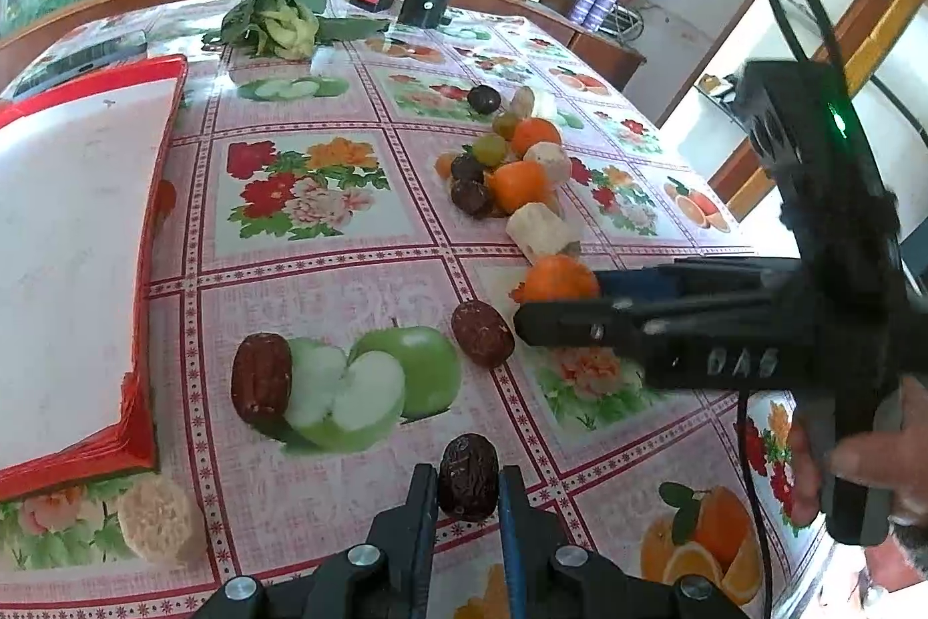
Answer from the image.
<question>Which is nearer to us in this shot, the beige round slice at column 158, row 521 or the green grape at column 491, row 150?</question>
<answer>beige round slice</answer>
